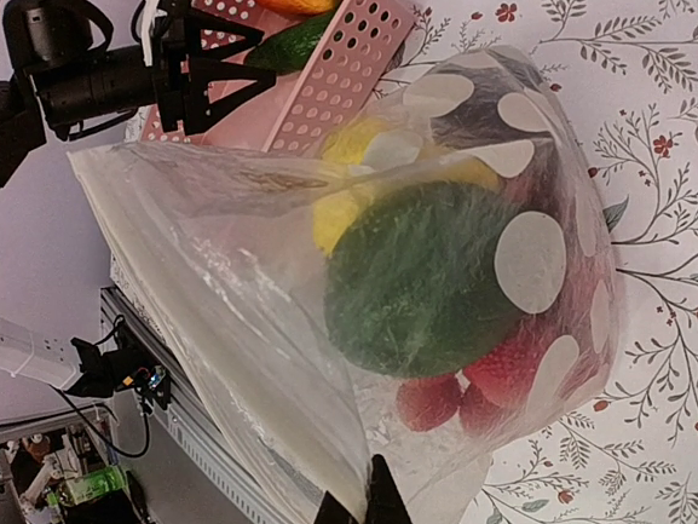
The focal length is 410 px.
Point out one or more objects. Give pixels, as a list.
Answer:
- zip-top bag (208, 249)

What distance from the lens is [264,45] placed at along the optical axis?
0.336m

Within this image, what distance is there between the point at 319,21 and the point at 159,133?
227mm

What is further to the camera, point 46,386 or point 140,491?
point 140,491

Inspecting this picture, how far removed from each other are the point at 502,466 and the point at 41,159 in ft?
2.590

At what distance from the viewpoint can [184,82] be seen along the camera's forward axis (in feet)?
0.943

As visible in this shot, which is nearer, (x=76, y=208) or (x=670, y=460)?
(x=670, y=460)

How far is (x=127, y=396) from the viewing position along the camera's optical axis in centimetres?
71.0

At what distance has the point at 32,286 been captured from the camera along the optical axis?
2.050ft

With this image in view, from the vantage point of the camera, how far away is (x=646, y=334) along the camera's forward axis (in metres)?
0.208

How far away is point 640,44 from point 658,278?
0.490ft

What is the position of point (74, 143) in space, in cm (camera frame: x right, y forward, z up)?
(-49.1, 60.4, 21.0)

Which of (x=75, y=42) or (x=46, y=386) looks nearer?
(x=75, y=42)

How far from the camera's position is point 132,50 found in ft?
0.904

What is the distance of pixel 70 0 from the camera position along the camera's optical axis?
0.692ft

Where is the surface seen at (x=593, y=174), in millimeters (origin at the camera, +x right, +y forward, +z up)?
(153, 223, 54)

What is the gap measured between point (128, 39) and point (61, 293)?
0.500 metres

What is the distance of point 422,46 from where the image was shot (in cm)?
28.7
